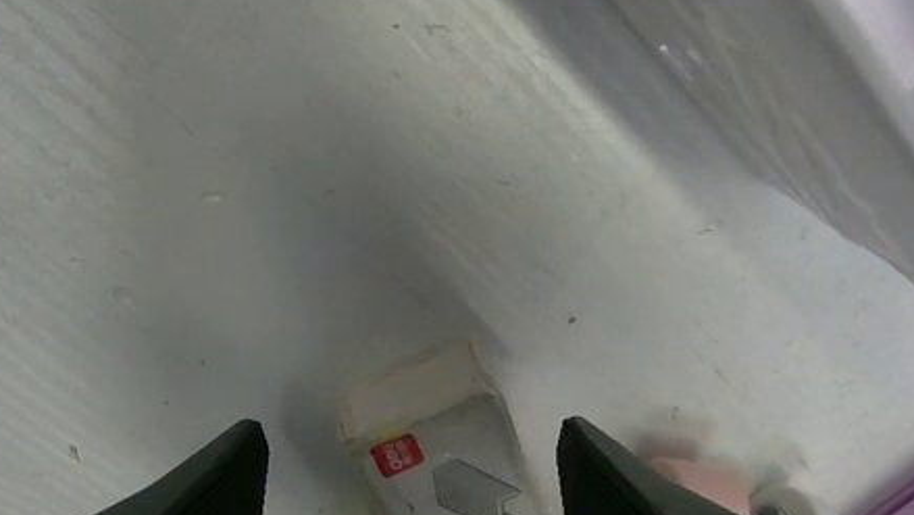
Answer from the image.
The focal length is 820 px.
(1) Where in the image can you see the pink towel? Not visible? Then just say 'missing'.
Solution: missing
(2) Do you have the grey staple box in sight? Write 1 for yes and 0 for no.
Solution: 1
